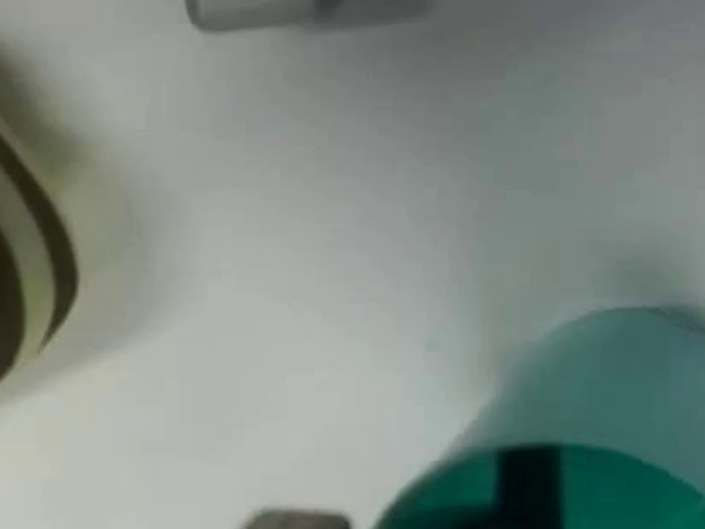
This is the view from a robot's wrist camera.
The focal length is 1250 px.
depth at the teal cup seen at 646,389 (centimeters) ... 15.4
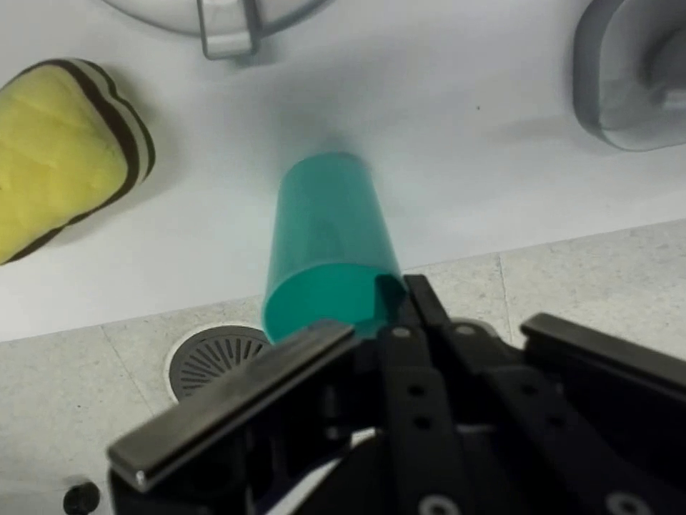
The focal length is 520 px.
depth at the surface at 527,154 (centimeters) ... 21.7
